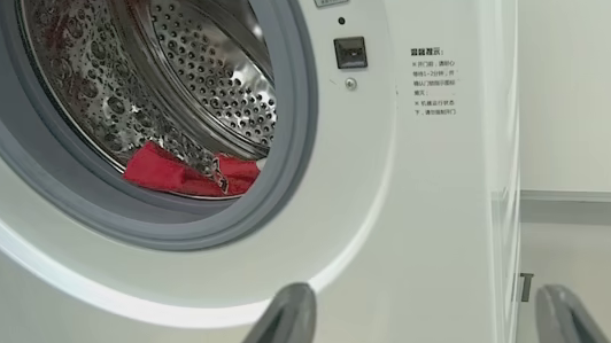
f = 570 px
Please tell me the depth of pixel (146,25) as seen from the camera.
32.4 inches
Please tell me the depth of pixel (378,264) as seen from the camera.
17.1 inches
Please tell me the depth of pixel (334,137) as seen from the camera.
16.6 inches
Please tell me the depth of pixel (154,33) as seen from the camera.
32.6 inches
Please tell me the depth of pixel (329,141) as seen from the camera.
16.7 inches
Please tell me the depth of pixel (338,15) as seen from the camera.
15.1 inches
